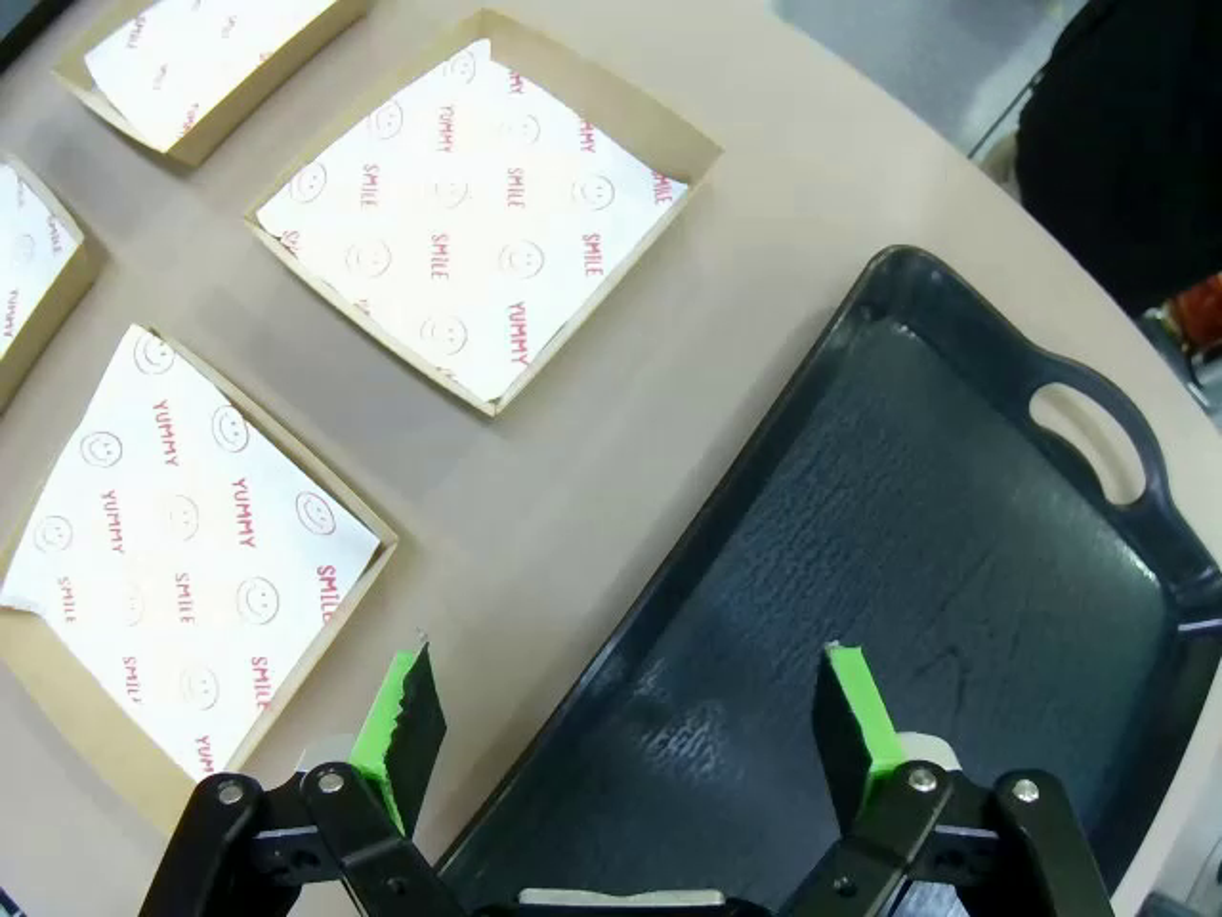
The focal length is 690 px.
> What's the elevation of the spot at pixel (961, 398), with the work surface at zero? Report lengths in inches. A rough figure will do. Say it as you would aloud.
Zero inches
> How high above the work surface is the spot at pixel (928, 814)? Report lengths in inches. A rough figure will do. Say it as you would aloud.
Seven inches
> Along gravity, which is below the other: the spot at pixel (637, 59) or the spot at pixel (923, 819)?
The spot at pixel (637, 59)
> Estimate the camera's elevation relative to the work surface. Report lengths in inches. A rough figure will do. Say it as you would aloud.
Ten inches
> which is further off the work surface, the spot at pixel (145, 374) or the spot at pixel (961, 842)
The spot at pixel (961, 842)
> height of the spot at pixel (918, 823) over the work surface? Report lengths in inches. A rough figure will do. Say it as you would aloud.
Seven inches
